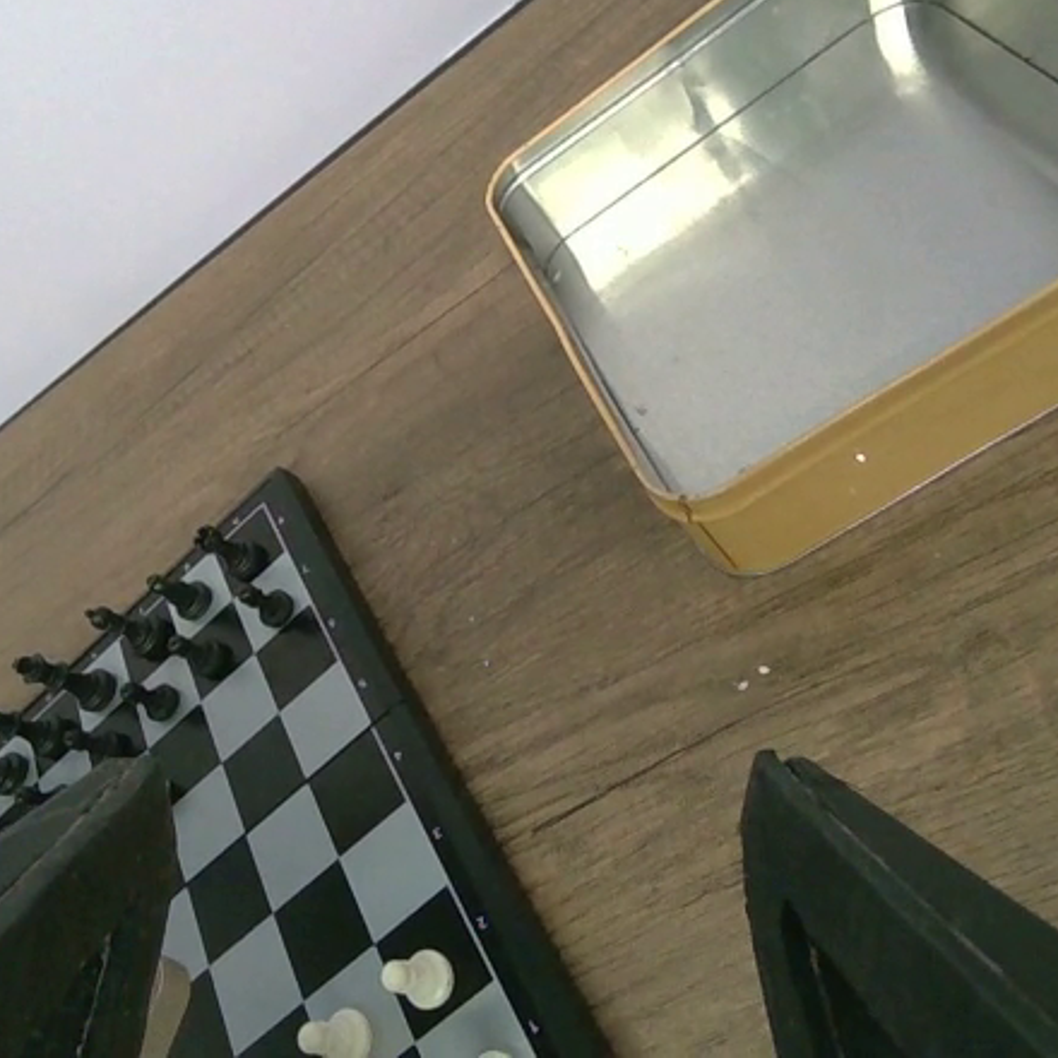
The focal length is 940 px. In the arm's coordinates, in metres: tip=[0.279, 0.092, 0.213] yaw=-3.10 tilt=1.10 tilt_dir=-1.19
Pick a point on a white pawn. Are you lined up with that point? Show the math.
White pawn: pixel (426, 979)
Where the gripper would land if lowered vertically: (883, 971)
Gap right in the image ≈ -0.123 m
Gap up in the image ≈ 0.001 m
Image right, in the arm's axes = (cos(yaw), sin(yaw)) = (cos(-3.10), sin(-3.10)) = (-0.999, -0.042)
Image up, in the arm's axes = (-sin(yaw), cos(yaw)) = (0.042, -0.999)
Move = gap right × image right + gap up × image up = -0.123 × (-0.999, -0.042) + 0.001 × (0.042, -0.999) = (0.123, 0.004) m
New position = tip + move = (0.279, 0.092) + (0.123, 0.004) = (0.402, 0.096) m
Length of the move = √(0.123² + 0.004²) = 0.123 m
Lined up (within 0.02 m)? 0.123 ≥ 0.02, so no
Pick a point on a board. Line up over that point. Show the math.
Board: pixel (340, 854)
Where the gripper would land if lowered vertically: (883, 971)
Gap right in the image ≈ -0.161 m
Gap up in the image ≈ 0.041 m
Image right, in the arm's axes = (cos(yaw), sin(yaw)) = (cos(-3.10), sin(-3.10)) = (-0.999, -0.042)
Image up, in the arm's axes = (-sin(yaw), cos(yaw)) = (0.042, -0.999)
Move = gap right × image right + gap up × image up = -0.161 × (-0.999, -0.042) + 0.041 × (0.042, -0.999) = (0.163, -0.034) m
New position = tip + move = (0.279, 0.092) + (0.163, -0.034) = (0.442, 0.058) m
Length of the move = √(0.163² + (-0.034)²) = 0.167 m
Lined up to begin with (within 0.02 m)? 0.167 ≥ 0.02, so no
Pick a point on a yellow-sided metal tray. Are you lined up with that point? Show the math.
Yellow-sided metal tray: pixel (890, 203)
Where the gripper would land if lowered vertically: (883, 971)
Gap right in the image ≈ 0.059 m
Gap up in the image ≈ 0.246 m
Image right, in the arm's axes = (cos(yaw), sin(yaw)) = (cos(-3.10), sin(-3.10)) = (-0.999, -0.042)
Image up, in the arm's axes = (-sin(yaw), cos(yaw)) = (0.042, -0.999)
Move = gap right × image right + gap up × image up = 0.059 × (-0.999, -0.042) + 0.246 × (0.042, -0.999) = (-0.049, -0.248) m
New position = tip + move = (0.279, 0.092) + (-0.049, -0.248) = (0.230, -0.156) m
Length of the move = √((-0.049)² + (-0.248)²) = 0.253 m
Lined up (within 0.02 m)? 0.253 ≥ 0.02, so no
